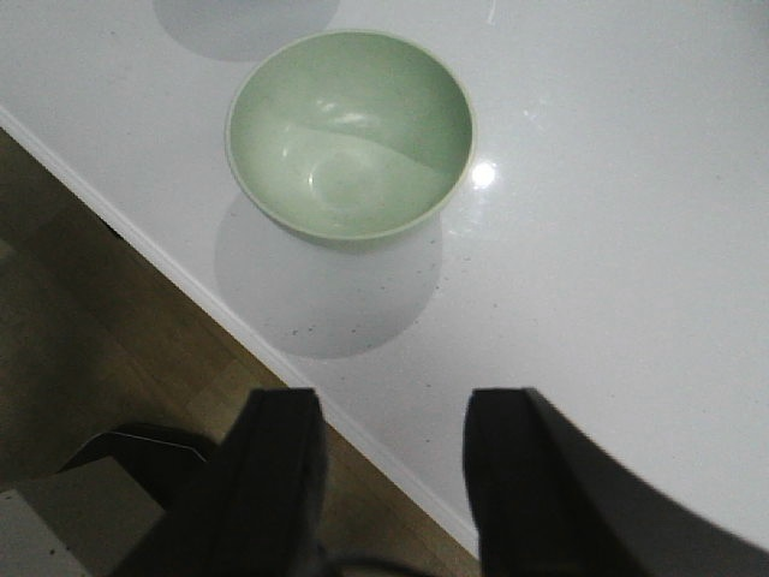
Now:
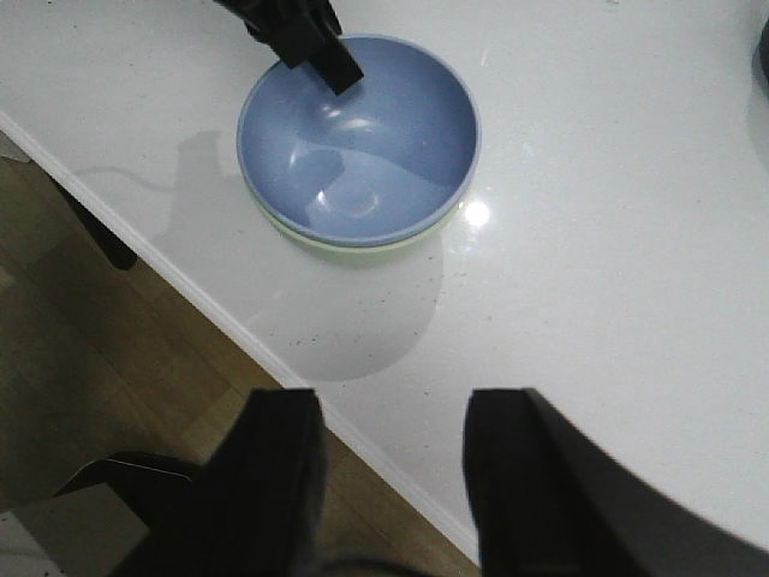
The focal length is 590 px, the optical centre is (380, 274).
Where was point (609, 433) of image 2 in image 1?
[617, 425]
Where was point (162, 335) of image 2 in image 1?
[165, 307]
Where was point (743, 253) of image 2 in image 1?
[761, 233]
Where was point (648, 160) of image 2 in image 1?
[662, 133]
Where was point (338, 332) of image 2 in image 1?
[334, 321]
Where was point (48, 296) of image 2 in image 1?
[49, 268]
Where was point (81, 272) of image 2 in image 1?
[80, 243]
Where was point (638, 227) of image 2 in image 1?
[651, 206]
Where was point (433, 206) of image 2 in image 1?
[433, 187]
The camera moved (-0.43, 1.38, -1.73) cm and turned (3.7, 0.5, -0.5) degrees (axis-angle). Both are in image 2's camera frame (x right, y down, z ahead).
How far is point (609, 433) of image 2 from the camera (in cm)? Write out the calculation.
In image 1: (617, 425)
Lens distortion: small
With the camera's turn undone = (617, 425) rotated by (-3.7, -0.5, 0.5) degrees = (614, 468)
Shift in y = 468 - 433 = 35 px
Pixels from centre = 468 - 274 = 194 px
Depth = (focal length × move down - pixels from centre × move ahead) / shift = (590 × 1.38 - 194 × (-1.73)) / 35 = (814.2 - (-335.62)) / 35 = 1149.82 / 35 = 32.9 cm
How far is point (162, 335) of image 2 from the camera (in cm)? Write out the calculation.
In image 1: (165, 307)
Lens distortion: small
With the camera's turn undone = (165, 307) rotated by (-3.7, -0.5, 0.5) degrees = (157, 344)
Shift in y = 344 - 335 = 9 px, too small to triangulate
Estimated depth ≈ 115.8 cm
